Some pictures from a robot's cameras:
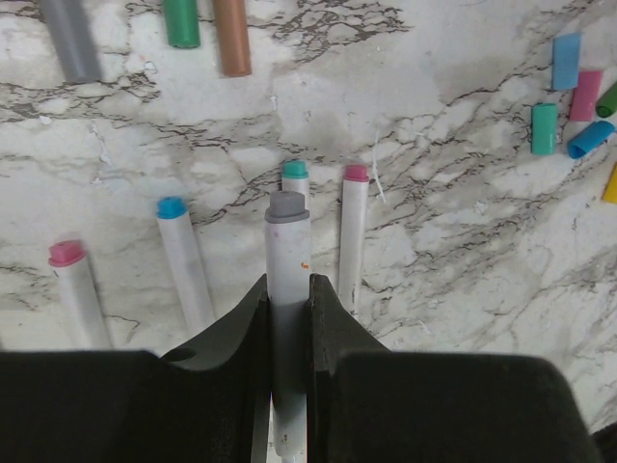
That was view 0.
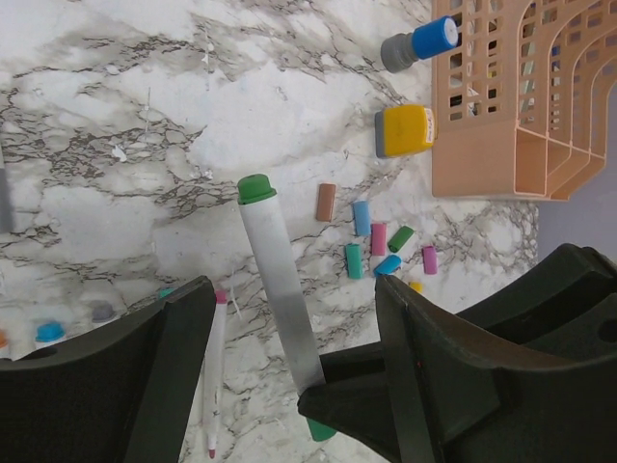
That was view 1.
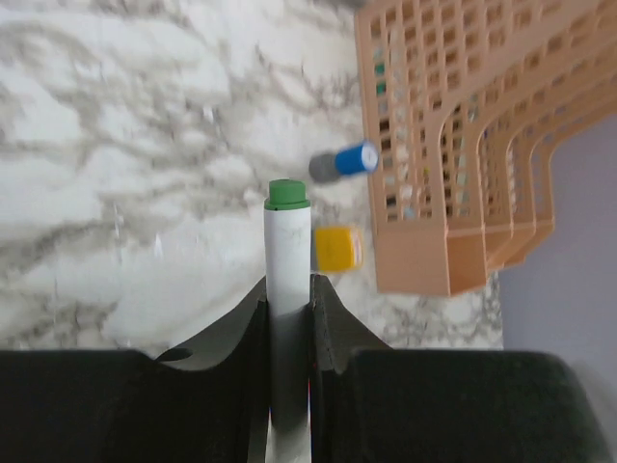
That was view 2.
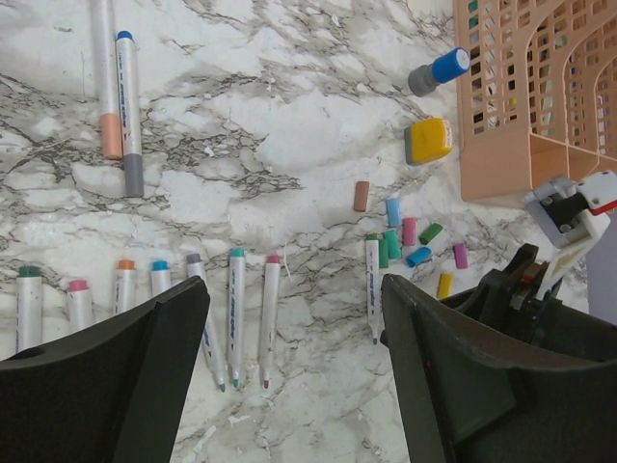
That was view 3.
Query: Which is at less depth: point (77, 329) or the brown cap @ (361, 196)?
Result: point (77, 329)
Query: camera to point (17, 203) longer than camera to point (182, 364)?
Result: Yes
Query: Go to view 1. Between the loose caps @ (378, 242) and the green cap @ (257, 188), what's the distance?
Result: It's about 247 mm.
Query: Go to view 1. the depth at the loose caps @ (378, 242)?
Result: 354 mm.
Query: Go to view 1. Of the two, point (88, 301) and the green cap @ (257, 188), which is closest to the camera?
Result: It's the green cap @ (257, 188).
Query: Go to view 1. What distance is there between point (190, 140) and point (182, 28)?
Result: Around 70 mm, point to point.
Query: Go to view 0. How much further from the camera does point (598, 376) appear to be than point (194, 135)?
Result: Depth difference is 200 mm.
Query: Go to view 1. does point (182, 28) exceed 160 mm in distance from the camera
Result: Yes
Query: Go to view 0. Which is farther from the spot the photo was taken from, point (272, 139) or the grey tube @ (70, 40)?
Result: Point (272, 139), by depth.
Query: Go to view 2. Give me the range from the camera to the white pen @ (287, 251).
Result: Looks like 103 mm.
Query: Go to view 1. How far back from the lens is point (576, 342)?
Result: Looks like 118 mm.
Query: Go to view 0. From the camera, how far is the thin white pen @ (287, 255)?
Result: About 104 mm from the camera.
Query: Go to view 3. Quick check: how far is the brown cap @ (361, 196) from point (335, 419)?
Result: Roughly 218 mm in a straight line.
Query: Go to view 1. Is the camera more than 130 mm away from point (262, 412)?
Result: Yes
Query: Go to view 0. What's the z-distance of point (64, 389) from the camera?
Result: It's 32 mm away.
